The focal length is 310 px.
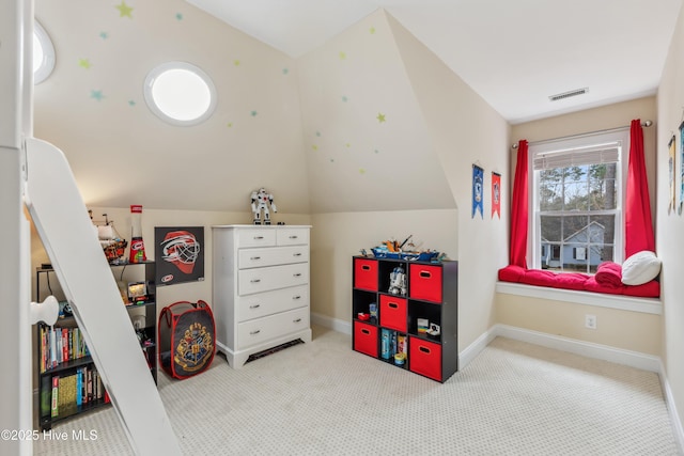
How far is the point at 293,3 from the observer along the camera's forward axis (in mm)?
1806

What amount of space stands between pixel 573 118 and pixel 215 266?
403 cm

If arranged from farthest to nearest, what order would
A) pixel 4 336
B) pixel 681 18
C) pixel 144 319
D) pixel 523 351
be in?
pixel 523 351 > pixel 144 319 > pixel 681 18 > pixel 4 336

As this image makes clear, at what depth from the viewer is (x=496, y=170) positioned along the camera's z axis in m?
3.40

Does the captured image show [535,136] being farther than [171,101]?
Yes

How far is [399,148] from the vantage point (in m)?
2.54

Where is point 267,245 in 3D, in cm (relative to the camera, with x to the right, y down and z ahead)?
(-68, 16, 281)

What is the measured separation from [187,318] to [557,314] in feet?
11.2

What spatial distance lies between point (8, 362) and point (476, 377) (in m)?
2.80

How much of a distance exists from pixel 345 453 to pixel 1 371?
1.76m

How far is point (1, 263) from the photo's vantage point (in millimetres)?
337

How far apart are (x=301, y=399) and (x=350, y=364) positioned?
0.64 m

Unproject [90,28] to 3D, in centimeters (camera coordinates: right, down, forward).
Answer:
(-136, -108, 166)

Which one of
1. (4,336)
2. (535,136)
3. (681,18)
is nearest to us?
(4,336)

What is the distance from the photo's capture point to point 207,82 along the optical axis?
7.21 feet

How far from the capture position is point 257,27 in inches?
79.5

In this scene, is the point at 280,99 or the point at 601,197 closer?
the point at 280,99

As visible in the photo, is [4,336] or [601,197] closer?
[4,336]

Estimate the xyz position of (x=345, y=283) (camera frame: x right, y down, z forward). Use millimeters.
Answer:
(42, 621, 3445)

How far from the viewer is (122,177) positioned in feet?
7.50

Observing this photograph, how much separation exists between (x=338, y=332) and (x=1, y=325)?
3.33 m

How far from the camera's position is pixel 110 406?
2.11m

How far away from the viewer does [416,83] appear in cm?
216
